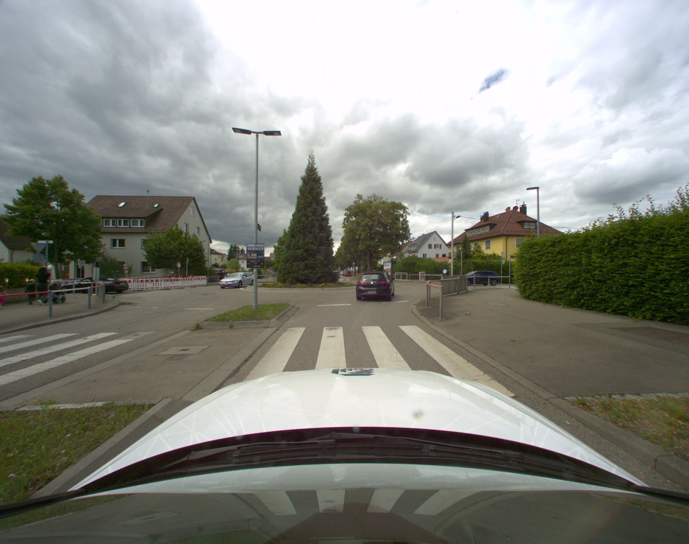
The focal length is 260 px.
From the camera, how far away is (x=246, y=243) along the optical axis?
28.6 feet

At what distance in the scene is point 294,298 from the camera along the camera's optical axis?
1385cm

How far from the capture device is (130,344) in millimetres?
5615

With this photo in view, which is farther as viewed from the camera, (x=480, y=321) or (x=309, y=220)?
(x=309, y=220)

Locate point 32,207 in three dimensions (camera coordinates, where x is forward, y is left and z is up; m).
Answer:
(24.74, 30.44, 6.01)

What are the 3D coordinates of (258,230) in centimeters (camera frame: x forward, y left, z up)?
(892, 314, 135)

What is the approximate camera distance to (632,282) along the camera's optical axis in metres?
6.84

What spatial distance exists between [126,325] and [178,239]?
27.2m

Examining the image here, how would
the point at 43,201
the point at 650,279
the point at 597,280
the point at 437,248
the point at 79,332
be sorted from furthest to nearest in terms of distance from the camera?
the point at 437,248, the point at 43,201, the point at 597,280, the point at 79,332, the point at 650,279

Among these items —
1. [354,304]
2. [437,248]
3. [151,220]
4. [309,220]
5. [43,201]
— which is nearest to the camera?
[354,304]

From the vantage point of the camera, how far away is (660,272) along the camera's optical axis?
6073 millimetres

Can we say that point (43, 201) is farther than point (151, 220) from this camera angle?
No

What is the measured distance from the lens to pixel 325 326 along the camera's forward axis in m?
7.14

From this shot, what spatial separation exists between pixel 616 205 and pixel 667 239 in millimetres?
1546

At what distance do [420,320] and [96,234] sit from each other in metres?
38.9

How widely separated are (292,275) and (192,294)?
741cm

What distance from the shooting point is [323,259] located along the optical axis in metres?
22.4

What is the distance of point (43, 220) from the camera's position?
26.1 m

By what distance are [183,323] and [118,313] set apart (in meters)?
4.89

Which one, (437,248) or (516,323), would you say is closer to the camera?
(516,323)

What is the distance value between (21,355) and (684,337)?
12830mm

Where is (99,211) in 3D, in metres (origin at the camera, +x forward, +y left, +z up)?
(35.58, 34.52, 8.10)

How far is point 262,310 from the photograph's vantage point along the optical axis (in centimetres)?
872
